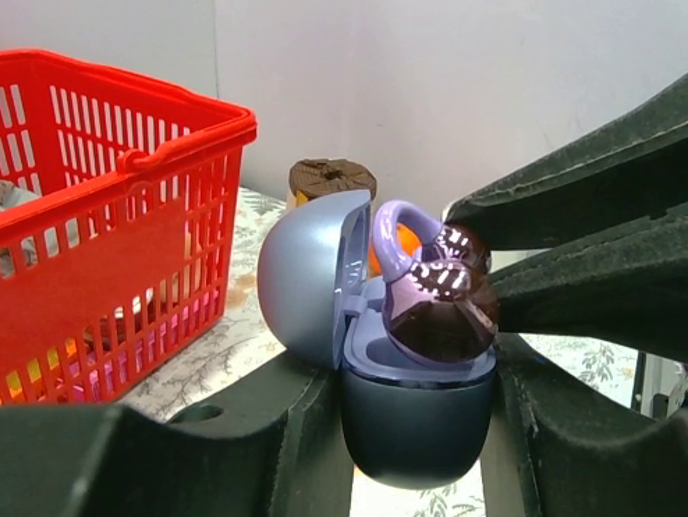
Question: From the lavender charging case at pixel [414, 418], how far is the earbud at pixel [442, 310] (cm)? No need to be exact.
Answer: 2 centimeters

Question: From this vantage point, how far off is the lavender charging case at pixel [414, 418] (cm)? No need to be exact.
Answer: 9 centimeters

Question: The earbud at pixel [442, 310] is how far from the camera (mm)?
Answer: 86 millimeters

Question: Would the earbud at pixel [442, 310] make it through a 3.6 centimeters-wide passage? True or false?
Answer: true

